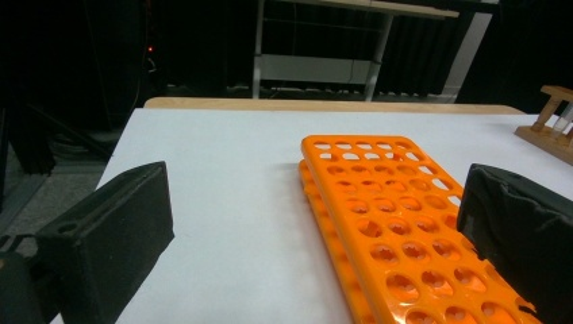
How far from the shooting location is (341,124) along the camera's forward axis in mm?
449

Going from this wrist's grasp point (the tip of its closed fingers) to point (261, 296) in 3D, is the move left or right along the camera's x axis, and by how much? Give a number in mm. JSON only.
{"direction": "left", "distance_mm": 27}

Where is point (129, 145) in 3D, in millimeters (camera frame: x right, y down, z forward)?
(-183, -21, 339)

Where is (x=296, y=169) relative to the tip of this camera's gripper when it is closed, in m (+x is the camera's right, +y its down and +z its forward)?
(0.002, 0.000, 0.223)

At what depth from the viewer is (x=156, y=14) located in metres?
1.747

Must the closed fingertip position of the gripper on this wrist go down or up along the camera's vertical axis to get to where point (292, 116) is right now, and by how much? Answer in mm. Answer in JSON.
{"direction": "up", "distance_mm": 79}

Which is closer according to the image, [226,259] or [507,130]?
[226,259]

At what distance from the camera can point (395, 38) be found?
2234mm

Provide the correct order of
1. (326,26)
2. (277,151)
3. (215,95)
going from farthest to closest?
(326,26) → (215,95) → (277,151)

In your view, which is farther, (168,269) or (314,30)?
(314,30)

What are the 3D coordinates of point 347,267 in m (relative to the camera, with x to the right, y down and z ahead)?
(0.042, 0.072, 0.201)

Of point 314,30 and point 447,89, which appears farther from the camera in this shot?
point 447,89

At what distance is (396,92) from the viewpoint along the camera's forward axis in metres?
2.503

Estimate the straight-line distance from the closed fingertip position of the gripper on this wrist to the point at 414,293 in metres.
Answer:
0.102

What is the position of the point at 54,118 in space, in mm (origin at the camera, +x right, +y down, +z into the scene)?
(-923, -178, 1158)

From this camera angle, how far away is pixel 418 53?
7.680 feet

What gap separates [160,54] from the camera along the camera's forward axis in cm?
185.6

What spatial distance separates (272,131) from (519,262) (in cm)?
35.2

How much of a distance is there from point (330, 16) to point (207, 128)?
178.3 cm

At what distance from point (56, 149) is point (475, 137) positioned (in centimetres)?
168.4

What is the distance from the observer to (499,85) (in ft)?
4.381

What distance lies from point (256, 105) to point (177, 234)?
324mm

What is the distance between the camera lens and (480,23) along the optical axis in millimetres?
2349

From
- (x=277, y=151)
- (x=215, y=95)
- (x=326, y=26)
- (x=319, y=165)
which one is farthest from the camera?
(x=326, y=26)

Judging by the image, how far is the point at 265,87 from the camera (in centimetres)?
225.1

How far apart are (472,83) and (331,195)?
1.607m

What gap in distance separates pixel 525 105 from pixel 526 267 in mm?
1522
